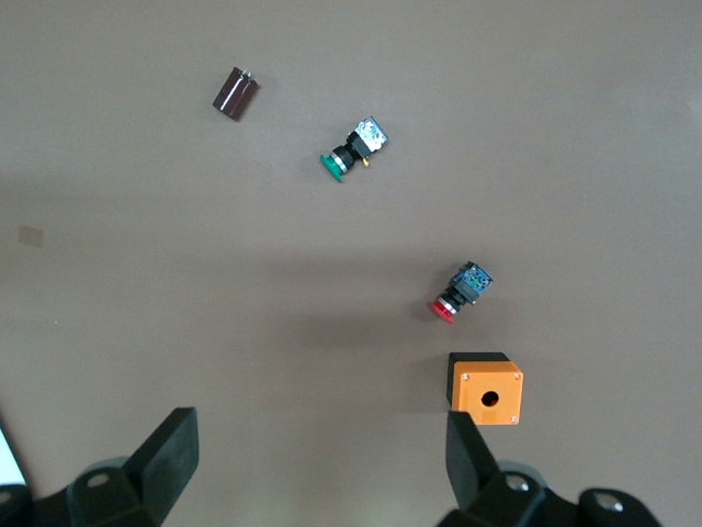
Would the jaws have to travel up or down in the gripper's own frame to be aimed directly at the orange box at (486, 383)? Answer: down
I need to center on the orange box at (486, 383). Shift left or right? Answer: right
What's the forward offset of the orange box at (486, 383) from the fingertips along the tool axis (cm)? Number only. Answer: 34.4
